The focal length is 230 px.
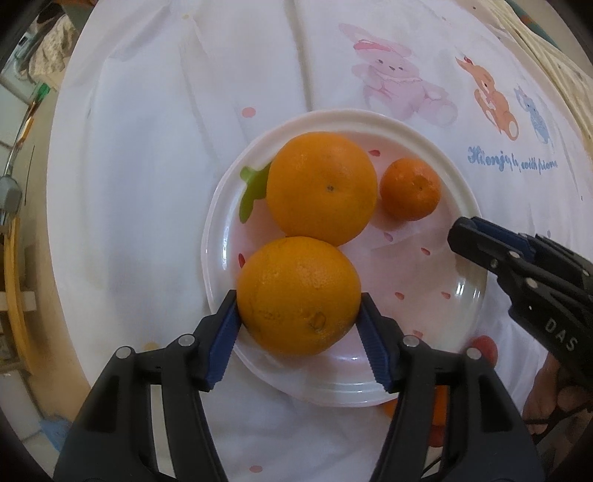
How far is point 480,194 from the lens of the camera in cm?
15.8

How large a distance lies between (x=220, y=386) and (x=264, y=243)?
96 mm

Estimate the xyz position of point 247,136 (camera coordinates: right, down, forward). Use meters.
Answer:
(-0.034, -0.070, 0.143)

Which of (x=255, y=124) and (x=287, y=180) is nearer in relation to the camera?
(x=287, y=180)

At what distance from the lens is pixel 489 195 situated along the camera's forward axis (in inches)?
6.25

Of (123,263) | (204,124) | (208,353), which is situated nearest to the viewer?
(208,353)

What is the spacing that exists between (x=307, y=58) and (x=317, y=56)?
0.010 m

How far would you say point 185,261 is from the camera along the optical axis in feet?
0.405

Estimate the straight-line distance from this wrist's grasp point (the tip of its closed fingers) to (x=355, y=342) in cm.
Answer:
5.3

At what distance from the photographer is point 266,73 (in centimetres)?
15.1

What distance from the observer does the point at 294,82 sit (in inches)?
6.06

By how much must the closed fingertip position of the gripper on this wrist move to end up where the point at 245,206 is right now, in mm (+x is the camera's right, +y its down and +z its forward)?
(-31, -53, 1)

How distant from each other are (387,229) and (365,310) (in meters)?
0.078

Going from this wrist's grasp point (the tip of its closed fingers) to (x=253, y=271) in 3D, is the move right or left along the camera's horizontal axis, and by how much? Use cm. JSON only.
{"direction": "left", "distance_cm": 1.8}

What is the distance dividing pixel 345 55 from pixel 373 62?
0.099 feet

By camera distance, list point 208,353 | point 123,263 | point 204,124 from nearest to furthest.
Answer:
1. point 208,353
2. point 123,263
3. point 204,124

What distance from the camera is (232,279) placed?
124mm

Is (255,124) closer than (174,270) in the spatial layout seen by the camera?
No

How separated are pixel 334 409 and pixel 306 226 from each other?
12.9 centimetres

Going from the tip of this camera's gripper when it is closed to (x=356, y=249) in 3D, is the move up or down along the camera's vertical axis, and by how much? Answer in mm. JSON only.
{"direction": "up", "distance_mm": 27}

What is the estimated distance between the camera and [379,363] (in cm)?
7.1

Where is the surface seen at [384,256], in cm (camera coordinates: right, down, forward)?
(6.1, 1.3, 15.2)

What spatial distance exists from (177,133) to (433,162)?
0.623 feet

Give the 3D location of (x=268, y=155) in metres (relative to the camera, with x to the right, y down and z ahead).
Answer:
(-0.018, -0.050, 0.131)

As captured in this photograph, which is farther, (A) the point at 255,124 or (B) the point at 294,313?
(A) the point at 255,124

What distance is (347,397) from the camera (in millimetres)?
112

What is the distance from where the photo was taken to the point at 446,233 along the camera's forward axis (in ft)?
0.501
